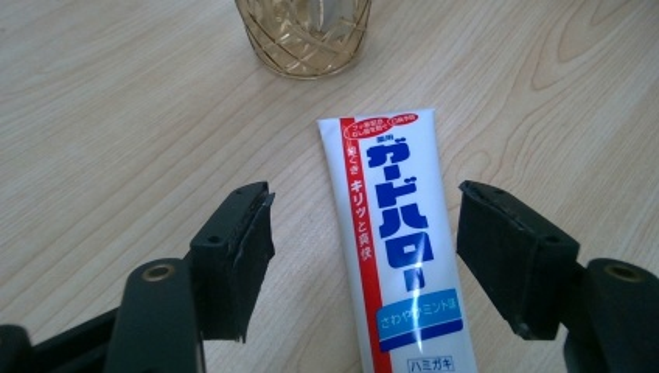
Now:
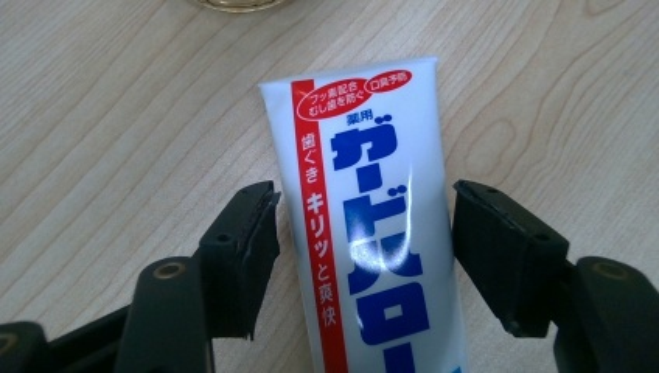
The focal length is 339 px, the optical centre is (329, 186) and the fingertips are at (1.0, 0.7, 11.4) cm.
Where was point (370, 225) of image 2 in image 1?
[393, 199]
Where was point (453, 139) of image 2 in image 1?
[447, 162]
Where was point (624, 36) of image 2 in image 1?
[559, 102]
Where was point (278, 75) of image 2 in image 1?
[329, 116]
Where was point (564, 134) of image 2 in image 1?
[525, 161]
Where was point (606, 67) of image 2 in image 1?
[549, 121]
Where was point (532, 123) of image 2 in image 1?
[501, 154]
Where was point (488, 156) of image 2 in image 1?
[473, 173]
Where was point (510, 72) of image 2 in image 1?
[484, 121]
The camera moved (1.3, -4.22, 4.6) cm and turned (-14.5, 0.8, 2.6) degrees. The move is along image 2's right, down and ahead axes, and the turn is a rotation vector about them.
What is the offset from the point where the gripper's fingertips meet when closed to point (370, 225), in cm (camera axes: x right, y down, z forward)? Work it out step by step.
Same point in image 1: (393, 199)
Lens distortion: small
Without the rotation = (393, 199) rotated by (14.5, -0.8, -2.6) degrees = (388, 109)
Disparity in y = 109 - 225 = -116 px
Pixels from centre = 109 - 186 = -77 px
Depth = (focal length * move down - pixels from centre * move ahead) / disparity = (339 * (-4.22) - (-77) * 4.6) / (-116) = (-1430.58 - (-354.2)) / (-116) = -1076.38 / (-116) = 9.3 cm
Right of the camera = (x - centre x) * depth / focal length = (370 - 329) * 9.3 / 339 = 1.1 cm
Down from the camera = (y - centre y) * depth / focal length = (225 - 186) * 9.3 / 339 = 1.1 cm
From the fingertips = (right, down, depth) - fingertips = (1.1, 1.1, 9.3) - (1.0, 0.7, 11.4) = (0.1, 0.4, -2.1) cm
Between the fingers? yes
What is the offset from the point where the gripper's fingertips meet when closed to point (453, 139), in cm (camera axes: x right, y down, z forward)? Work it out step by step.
Same point in image 1: (447, 162)
Lens distortion: small
Without the rotation = (447, 162) rotated by (14.5, -0.8, -2.6) degrees = (445, 67)
Disparity in y = 67 - 139 = -72 px
Pixels from centre = 67 - 186 = -119 px
Depth = (focal length * move down - pixels from centre * move ahead) / disparity = (339 * (-4.22) - (-119) * 4.6) / (-72) = (-1430.58 - (-547.4)) / (-72) = -883.18 / (-72) = 12.3 cm
Right of the camera = (x - centre x) * depth / focal length = (453 - 329) * 12.3 / 339 = 4.5 cm
Down from the camera = (y - centre y) * depth / focal length = (139 - 186) * 12.3 / 339 = -1.7 cm
From the fingertips = (right, down, depth) - fingertips = (4.5, -1.7, 12.3) - (1.0, 0.7, 11.4) = (3.5, -2.4, 0.9) cm
Between the fingers? no
